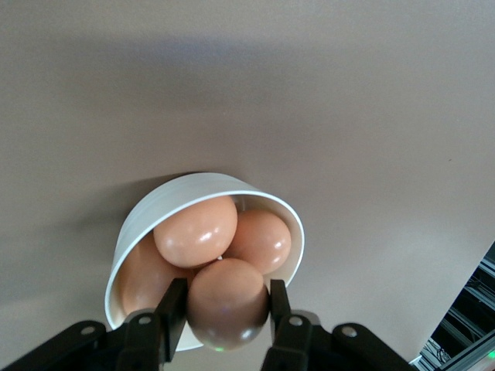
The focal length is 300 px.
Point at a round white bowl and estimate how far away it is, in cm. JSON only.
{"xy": [135, 220], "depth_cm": 15.0}
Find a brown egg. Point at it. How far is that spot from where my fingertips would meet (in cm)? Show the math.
Where the fingertips would meet: at (229, 295), depth ≈ 16.4 cm
Brown egg: at (228, 297), depth ≈ 14.0 cm
Forward = object depth − fingertip depth = 14.0 − 16.4 = -2.4 cm
Right of the fingertips ≈ 0.1 cm
Down from the fingertips ≈ -0.7 cm
Distance = √(forward² + right² + down²) = √((-2.4)² + 0.1² + (-0.7)²) = 2.5 cm
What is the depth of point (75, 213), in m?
0.160
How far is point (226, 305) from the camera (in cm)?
13.9
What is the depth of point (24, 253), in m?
0.158
